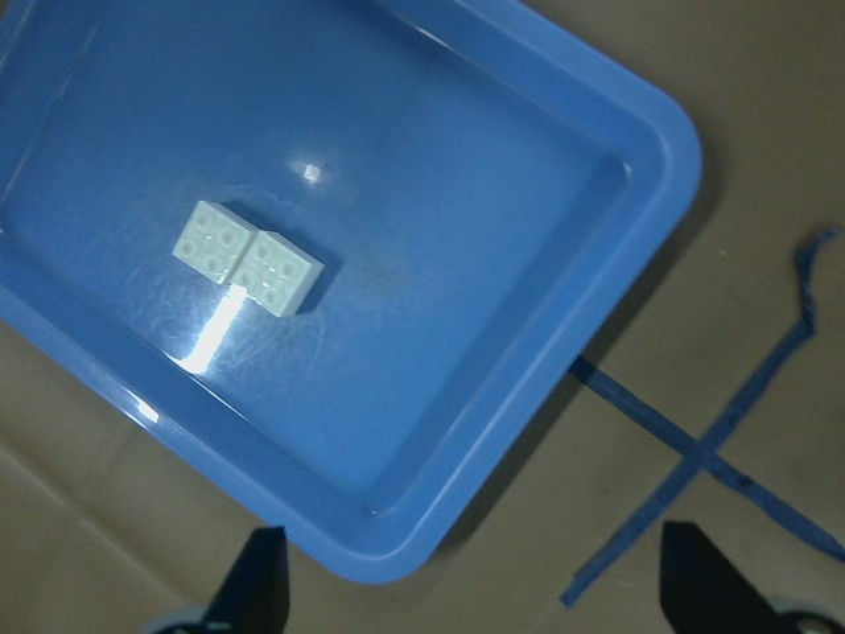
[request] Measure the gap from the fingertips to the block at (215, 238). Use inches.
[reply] 8.3 inches.
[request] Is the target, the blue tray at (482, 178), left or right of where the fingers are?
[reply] Right.
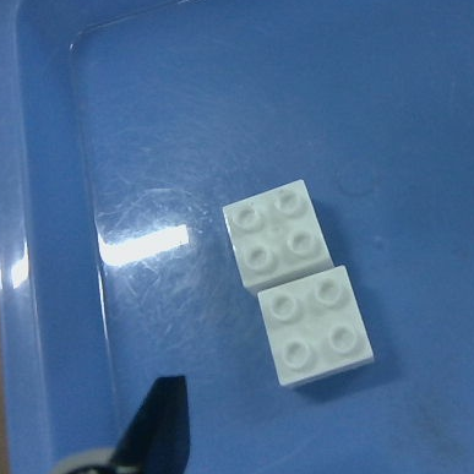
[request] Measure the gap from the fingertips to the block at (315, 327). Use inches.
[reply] 1.3 inches.
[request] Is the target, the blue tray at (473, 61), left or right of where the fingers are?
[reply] Right.
